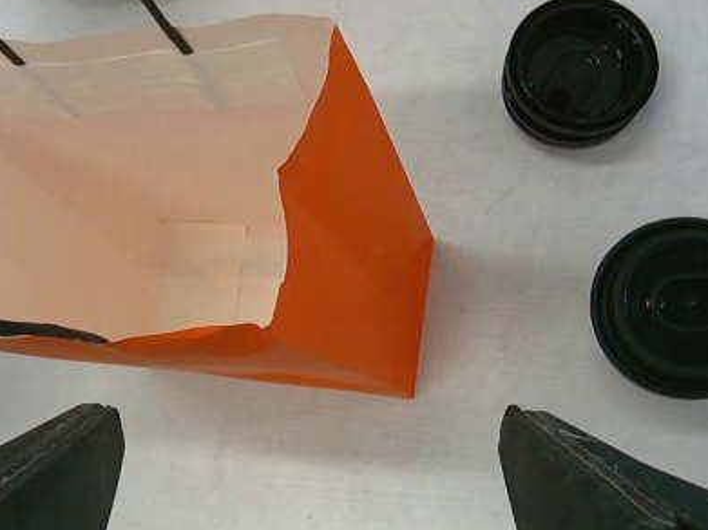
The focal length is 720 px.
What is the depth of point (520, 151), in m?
0.48
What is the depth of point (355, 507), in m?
0.47
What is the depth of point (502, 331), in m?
0.46
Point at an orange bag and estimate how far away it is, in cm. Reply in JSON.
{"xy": [209, 210], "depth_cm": 48.9}
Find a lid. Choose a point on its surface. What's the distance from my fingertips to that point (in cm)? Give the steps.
Where the fingertips would meet: pixel (297, 389), depth ≈ 14.9 cm
Lid: pixel (690, 302), depth ≈ 33.1 cm
Ahead = object depth - fingertip depth = 33.1 - 14.9 = 18.2 cm
Right of the fingertips ≈ 18.0 cm
Down from the fingertips ≈ -1.7 cm
Straight-line distance = √(ahead² + right² + down²) = √(18.2² + 18.0² + (-1.7)²) = 25.7 cm
